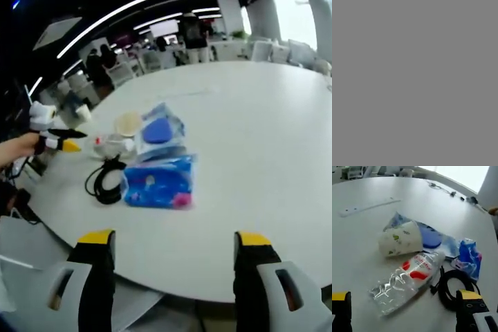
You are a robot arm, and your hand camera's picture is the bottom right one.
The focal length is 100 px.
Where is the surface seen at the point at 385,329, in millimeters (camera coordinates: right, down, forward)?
(-43, 133, 127)

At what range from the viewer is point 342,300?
0.07 m

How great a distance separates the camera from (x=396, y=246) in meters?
0.19

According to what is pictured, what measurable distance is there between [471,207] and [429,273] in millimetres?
1073

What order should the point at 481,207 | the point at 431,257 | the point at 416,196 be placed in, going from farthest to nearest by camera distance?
the point at 481,207
the point at 416,196
the point at 431,257

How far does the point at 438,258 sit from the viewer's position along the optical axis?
0.699 ft

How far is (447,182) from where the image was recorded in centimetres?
198.3

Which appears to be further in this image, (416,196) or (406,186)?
(406,186)

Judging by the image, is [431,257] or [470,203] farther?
[470,203]

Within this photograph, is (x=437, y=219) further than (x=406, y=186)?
No

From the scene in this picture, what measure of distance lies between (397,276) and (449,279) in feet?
0.47

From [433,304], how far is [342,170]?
10.907ft

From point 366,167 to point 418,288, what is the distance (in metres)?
1.68

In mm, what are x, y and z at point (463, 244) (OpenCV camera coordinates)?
(167, -16, 328)

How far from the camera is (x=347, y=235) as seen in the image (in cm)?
23.1

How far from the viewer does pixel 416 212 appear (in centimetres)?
41.2

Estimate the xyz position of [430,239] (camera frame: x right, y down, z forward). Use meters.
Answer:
(0.044, -0.028, 0.294)

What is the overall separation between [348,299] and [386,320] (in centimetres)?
9.5

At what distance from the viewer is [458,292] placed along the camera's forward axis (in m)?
0.11

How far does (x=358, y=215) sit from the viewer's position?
11.87 inches

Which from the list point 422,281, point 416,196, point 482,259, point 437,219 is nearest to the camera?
point 422,281

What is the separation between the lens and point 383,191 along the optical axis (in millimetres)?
511

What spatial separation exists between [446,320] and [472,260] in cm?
16.5
